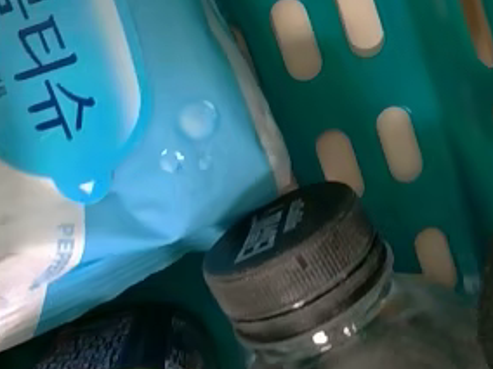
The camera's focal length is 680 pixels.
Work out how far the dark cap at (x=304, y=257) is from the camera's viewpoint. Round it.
The dark cap at (x=304, y=257) sits about 14 centimeters away.
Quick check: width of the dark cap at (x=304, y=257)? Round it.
Maybe 4 centimeters.
